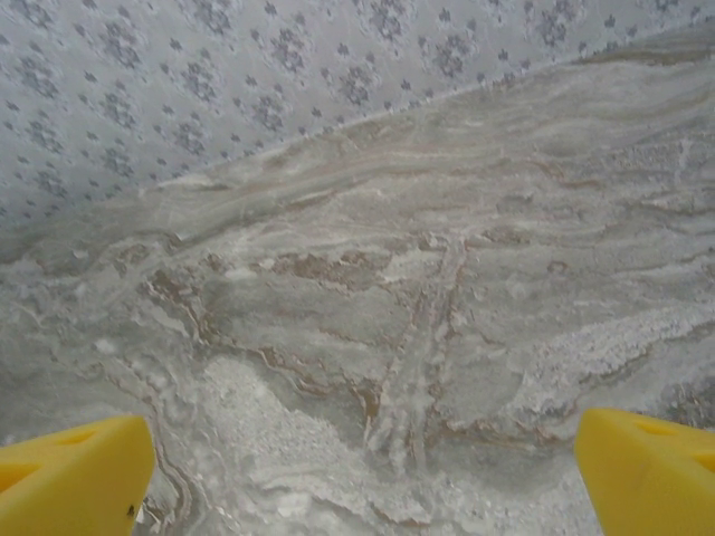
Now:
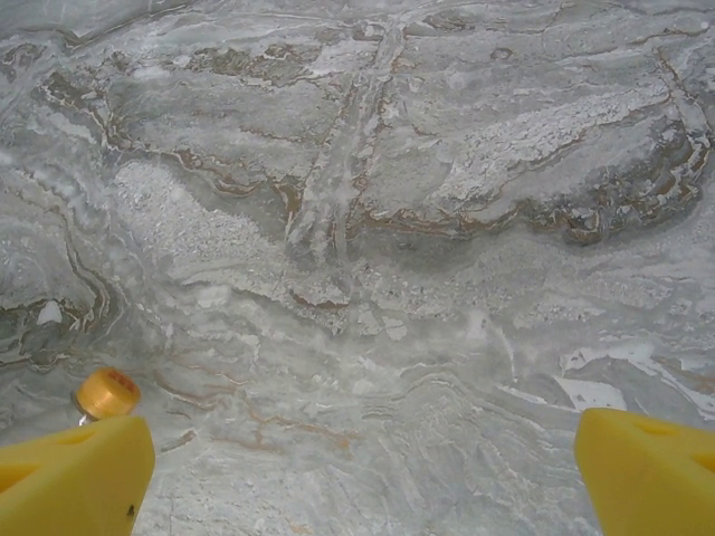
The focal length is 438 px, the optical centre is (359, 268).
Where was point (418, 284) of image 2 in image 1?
[502, 505]
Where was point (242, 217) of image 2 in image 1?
[322, 419]
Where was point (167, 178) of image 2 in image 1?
[251, 374]
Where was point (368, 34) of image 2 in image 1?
[432, 244]
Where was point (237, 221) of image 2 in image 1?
[317, 423]
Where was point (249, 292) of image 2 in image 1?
[330, 502]
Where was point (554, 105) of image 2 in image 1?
[616, 318]
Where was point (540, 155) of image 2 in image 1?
[609, 369]
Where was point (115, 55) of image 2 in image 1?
[210, 256]
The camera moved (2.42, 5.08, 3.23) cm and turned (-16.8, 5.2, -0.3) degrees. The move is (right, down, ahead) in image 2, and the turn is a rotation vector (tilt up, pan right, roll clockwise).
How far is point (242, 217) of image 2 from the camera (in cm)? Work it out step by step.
Same point in image 1: (322, 419)
Lens distortion: small
Without the rotation = (322, 419) rotated by (16.8, -5.2, 0.3) degrees = (284, 286)
Shift in y = 286 - 217 = 69 px
Pixels from centre = 286 - 268 = 18 px
Depth = (focal length * move down - pixels from centre * move ahead) / shift = (438 * 5.08 - 18 * 3.23) / 69 = (2225.04 - 58.14) / 69 = 2166.9 / 69 = 31.4 cm
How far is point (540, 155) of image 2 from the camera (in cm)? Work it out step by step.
Same point in image 1: (609, 369)
Lens distortion: small
Without the rotation = (609, 369) rotated by (16.8, -5.2, 0.3) degrees = (553, 238)
Shift in y = 238 - 155 = 83 px
Pixels from centre = 238 - 268 = -30 px
Depth = (focal length * move down - pixels from centre * move ahead) / shift = (438 * 5.08 - (-30) * 3.23) / 83 = (2225.04 - (-96.9)) / 83 = 2321.94 / 83 = 28.0 cm
